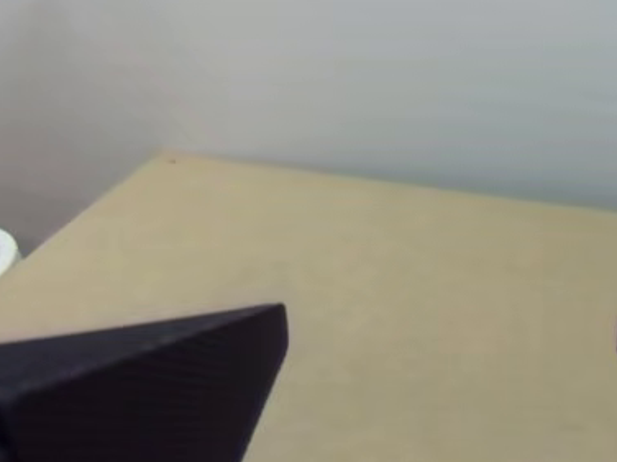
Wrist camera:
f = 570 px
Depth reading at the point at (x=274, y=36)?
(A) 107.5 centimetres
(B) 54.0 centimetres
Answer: B
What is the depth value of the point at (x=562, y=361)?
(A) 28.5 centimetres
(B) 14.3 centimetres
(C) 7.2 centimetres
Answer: A
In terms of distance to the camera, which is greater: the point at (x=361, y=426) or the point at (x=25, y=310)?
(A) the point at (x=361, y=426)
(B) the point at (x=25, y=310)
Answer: B
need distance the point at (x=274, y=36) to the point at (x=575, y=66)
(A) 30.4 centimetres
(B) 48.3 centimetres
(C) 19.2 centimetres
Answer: A
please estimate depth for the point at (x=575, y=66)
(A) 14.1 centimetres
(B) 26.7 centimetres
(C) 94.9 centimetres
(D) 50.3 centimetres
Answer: D
